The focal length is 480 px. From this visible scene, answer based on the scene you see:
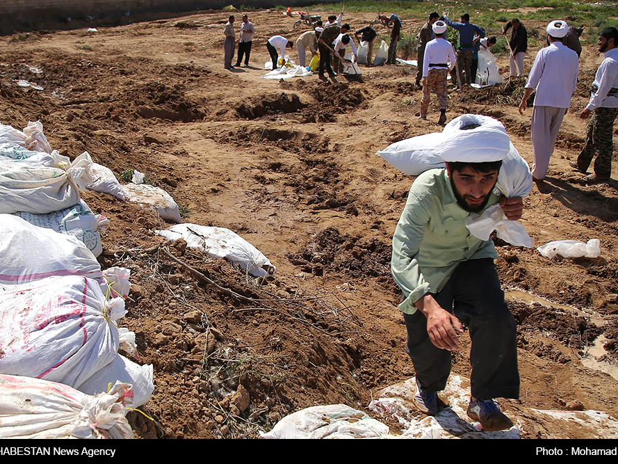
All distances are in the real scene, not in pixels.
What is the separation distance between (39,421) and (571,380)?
2888mm

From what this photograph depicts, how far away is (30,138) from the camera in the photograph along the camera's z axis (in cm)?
353

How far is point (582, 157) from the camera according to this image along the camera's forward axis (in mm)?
5640

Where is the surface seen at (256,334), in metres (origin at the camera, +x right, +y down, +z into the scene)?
(-0.29, 0.57, 2.70)

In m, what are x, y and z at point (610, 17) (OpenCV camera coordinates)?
(12.48, -8.91, 19.62)

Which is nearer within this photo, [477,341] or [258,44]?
[477,341]

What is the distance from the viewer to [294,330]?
281 cm

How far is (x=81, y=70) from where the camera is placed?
986 cm

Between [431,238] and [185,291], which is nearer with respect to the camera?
[431,238]

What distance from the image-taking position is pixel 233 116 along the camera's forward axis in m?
8.17

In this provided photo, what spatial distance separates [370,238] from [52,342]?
327cm

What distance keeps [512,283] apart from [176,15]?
1924 cm

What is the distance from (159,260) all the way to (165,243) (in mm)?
239

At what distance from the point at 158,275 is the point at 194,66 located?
915 centimetres

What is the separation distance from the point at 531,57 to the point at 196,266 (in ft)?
40.8

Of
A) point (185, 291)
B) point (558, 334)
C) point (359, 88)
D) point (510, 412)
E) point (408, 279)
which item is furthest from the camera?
point (359, 88)

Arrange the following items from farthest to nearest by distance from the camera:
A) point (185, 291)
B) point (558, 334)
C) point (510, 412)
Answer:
point (558, 334) > point (185, 291) > point (510, 412)

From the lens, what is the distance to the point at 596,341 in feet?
10.9

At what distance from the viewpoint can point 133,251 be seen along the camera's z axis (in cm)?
304

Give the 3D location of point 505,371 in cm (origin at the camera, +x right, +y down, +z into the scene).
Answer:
(83, 59, 202)

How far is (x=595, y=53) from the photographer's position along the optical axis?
12675 millimetres

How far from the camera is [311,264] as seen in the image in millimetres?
4122

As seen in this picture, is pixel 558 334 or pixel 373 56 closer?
pixel 558 334
